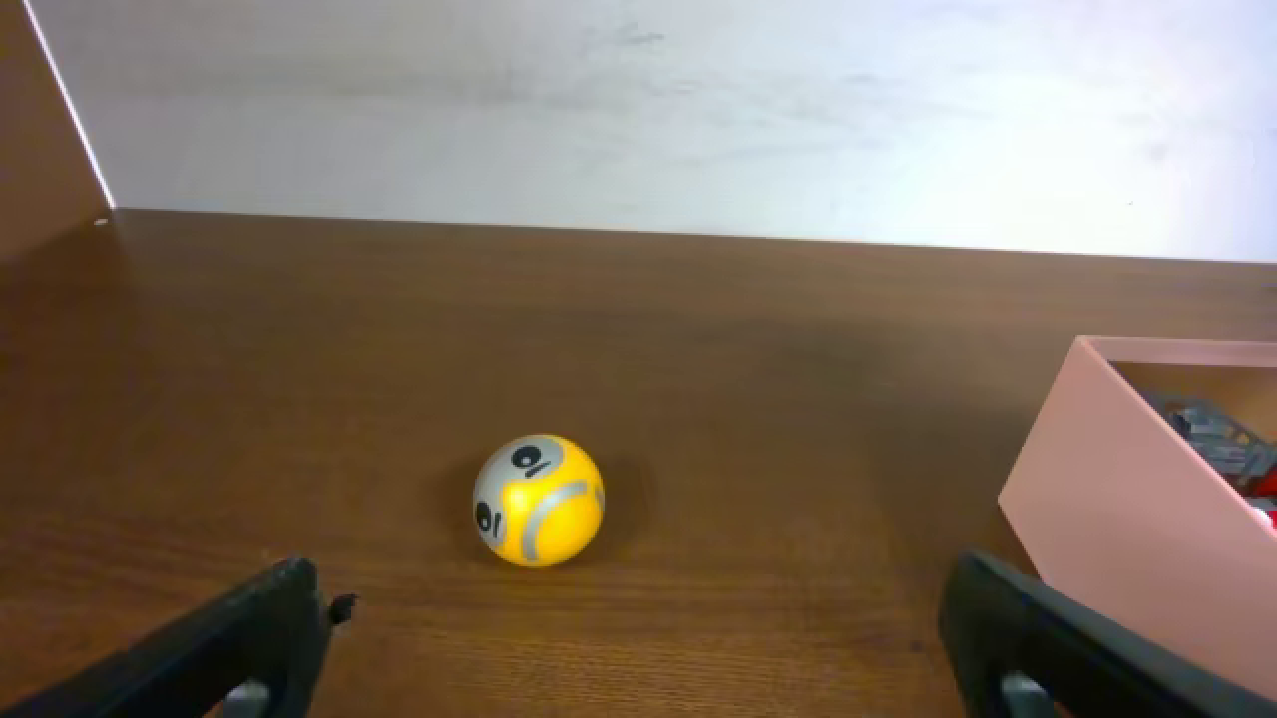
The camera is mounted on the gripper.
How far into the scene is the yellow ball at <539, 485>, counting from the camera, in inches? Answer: 10.6 in
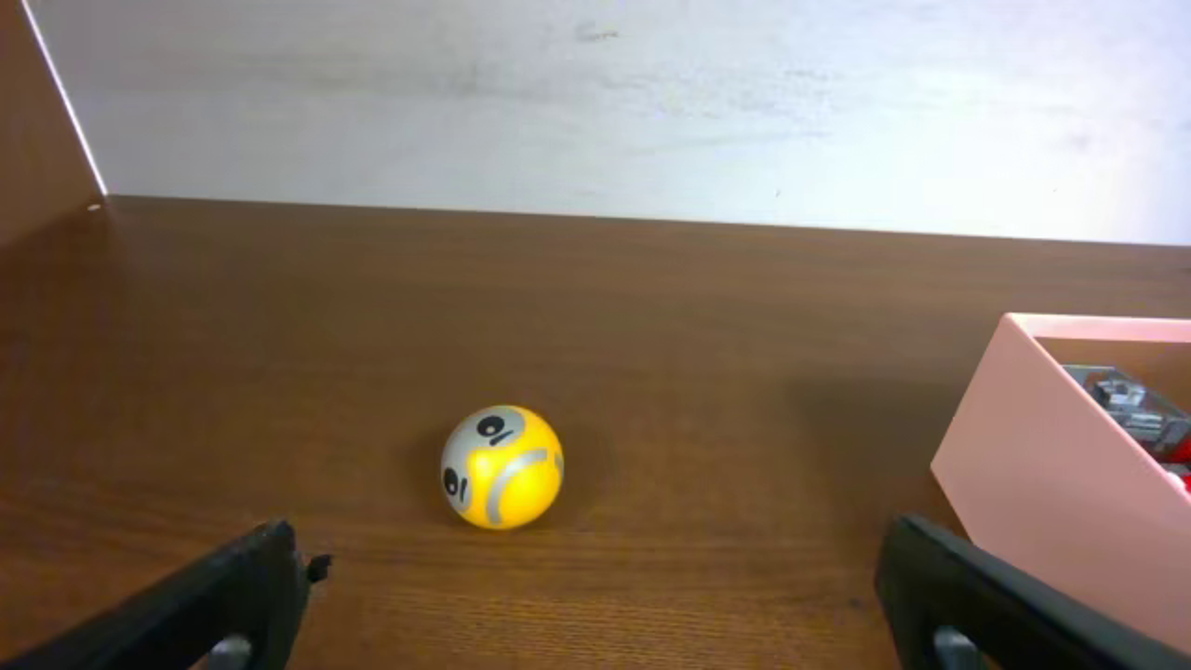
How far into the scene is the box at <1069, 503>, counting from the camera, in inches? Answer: 9.3 in
